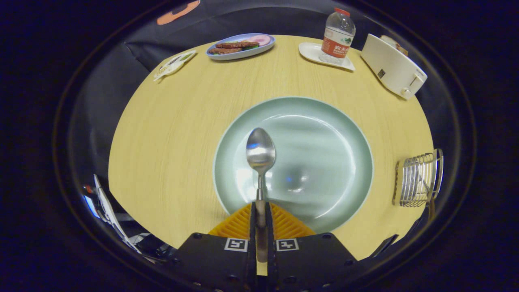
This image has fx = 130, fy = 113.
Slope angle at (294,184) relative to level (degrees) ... 0
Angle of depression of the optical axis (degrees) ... 73
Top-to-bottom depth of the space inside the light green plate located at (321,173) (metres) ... 0.02
